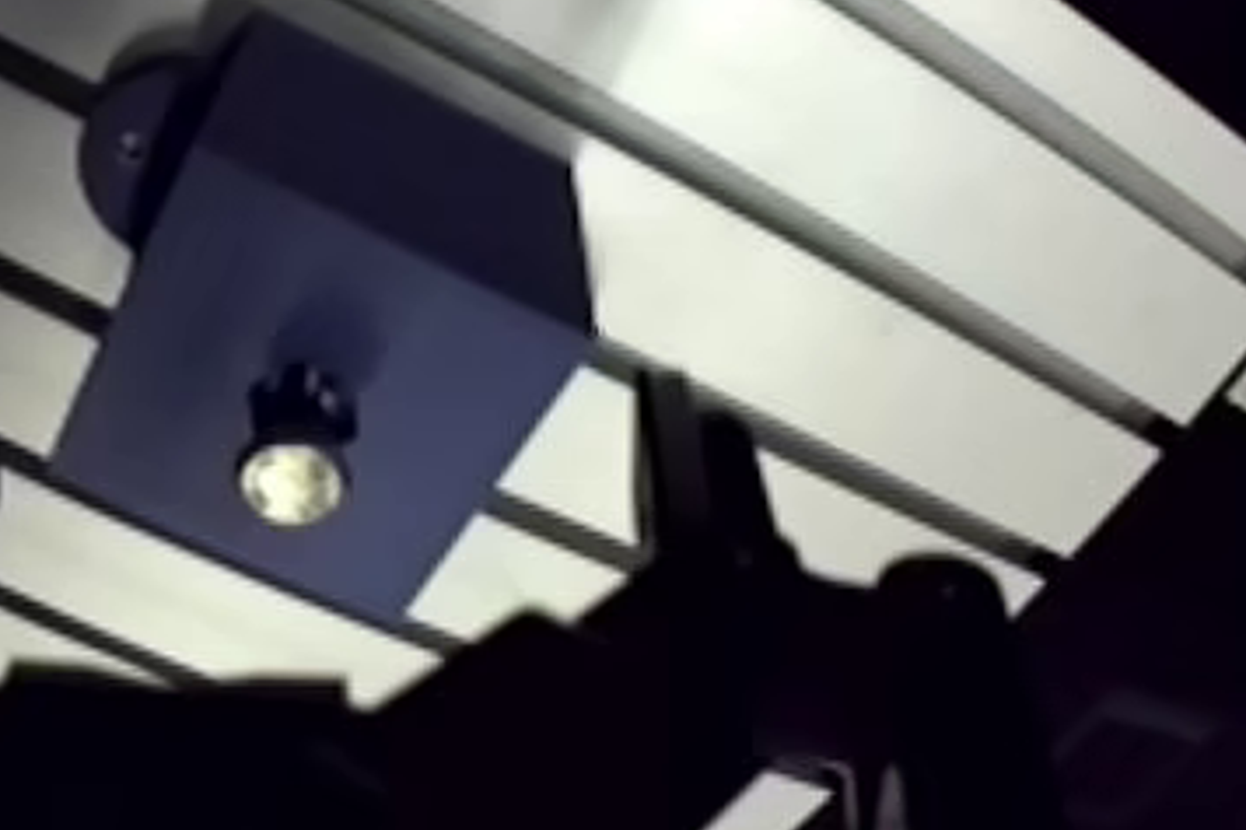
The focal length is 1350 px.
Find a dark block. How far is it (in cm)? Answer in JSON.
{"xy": [365, 236], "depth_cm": 21.4}
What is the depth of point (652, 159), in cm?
29.2
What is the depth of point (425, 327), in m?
0.221
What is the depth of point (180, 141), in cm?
25.7
